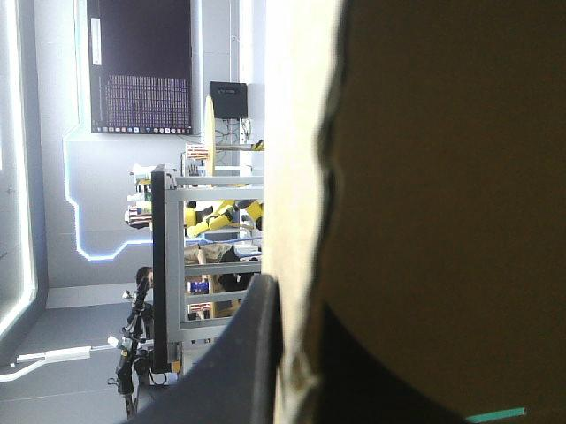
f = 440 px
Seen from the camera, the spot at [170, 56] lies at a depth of 518 centimeters.
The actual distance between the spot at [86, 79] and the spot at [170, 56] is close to 100 centimeters.
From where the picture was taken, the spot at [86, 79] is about 513 centimeters away.
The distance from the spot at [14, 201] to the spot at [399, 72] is 577 centimeters.
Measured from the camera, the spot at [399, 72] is 9 centimeters away.
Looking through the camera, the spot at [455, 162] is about 10 centimeters away.
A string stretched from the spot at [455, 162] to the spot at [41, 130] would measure 590 centimeters.
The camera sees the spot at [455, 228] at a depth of 10 centimeters.
